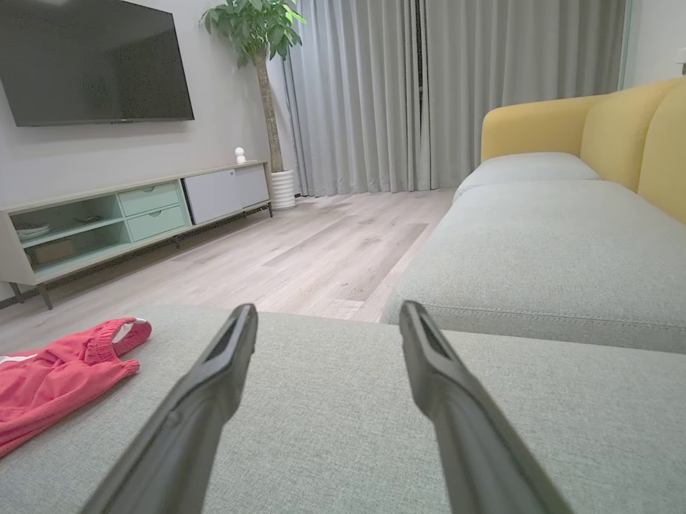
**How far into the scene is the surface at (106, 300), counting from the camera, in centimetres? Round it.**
167 centimetres

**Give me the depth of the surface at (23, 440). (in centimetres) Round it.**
28 centimetres

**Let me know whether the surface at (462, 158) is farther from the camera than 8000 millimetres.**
no

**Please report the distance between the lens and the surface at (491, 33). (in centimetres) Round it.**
308 centimetres

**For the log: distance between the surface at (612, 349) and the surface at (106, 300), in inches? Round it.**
77 inches

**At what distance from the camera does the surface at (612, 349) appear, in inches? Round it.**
14 inches

